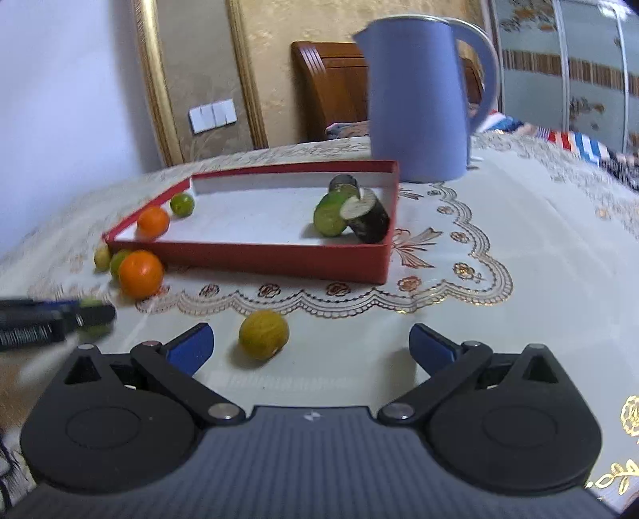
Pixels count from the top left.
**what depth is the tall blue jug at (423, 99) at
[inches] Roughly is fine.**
Estimated at 13 inches.

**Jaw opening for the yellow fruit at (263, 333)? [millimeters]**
Around 32 millimeters, I'd say.

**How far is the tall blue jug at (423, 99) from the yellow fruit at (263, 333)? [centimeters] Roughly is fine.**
The distance is about 34 centimeters.

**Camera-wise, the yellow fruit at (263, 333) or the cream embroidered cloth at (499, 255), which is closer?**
That would be the yellow fruit.

